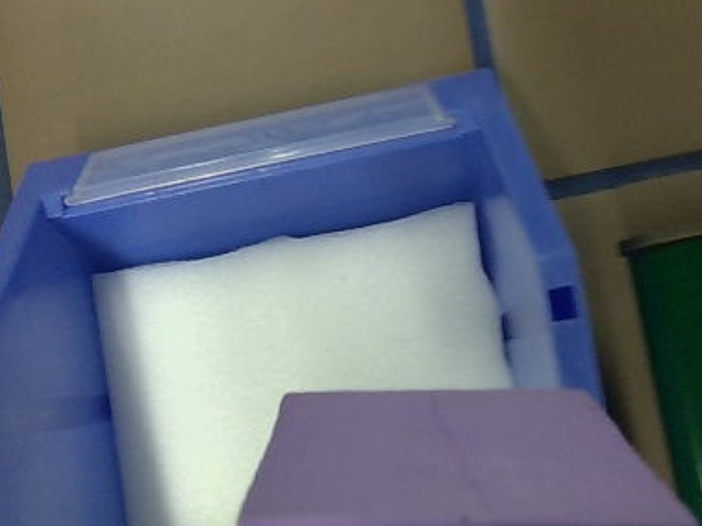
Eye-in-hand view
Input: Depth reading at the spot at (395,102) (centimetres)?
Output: It's roughly 35.6 cm from the lens.
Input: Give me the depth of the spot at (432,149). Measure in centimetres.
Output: It's about 33.6 cm away.
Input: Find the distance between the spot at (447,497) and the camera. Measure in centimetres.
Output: Around 11.6 cm.
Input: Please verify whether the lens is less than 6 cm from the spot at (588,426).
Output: no
